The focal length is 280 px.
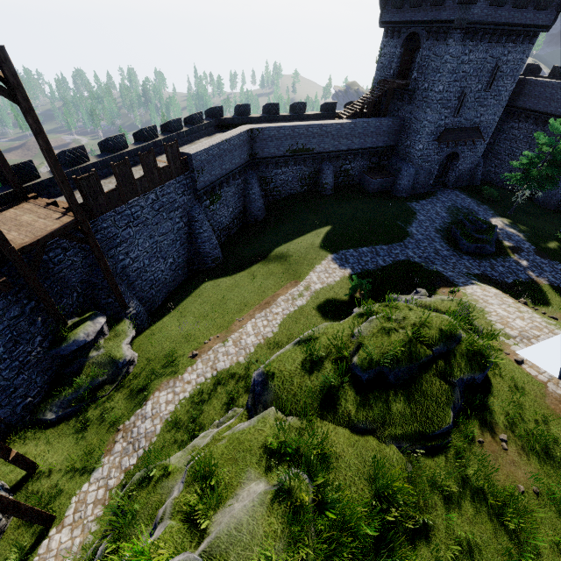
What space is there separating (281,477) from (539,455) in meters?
7.58

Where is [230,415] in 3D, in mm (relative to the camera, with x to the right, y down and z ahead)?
(-1877, 5134, 10633)

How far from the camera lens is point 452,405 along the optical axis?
8445 mm

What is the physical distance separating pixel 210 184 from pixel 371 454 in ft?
67.1

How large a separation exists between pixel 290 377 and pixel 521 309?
1267cm

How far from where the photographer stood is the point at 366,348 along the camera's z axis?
344 inches

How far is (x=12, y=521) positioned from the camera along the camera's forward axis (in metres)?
9.79

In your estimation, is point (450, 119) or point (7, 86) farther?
point (450, 119)

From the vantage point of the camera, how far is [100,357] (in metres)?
14.3

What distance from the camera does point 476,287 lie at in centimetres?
1623

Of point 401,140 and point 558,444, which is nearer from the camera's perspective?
point 558,444

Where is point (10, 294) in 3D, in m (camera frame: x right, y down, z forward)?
(-11.00, 0.55, 11.41)

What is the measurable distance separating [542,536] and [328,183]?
28548 millimetres

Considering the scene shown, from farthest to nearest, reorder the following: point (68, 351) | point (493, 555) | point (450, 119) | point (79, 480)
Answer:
point (450, 119) > point (68, 351) > point (79, 480) > point (493, 555)

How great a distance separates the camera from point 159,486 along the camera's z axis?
25.2 ft

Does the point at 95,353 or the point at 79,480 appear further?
the point at 95,353

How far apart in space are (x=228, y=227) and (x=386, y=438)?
75.1ft

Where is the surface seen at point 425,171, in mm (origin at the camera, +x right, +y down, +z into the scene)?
(15774, -11866, 30500)

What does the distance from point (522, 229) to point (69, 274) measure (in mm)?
35229

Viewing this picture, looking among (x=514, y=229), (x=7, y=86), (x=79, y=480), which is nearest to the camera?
(x=7, y=86)

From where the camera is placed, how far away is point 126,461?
11.3 metres

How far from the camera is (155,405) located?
1274 cm

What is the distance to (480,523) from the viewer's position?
267 inches
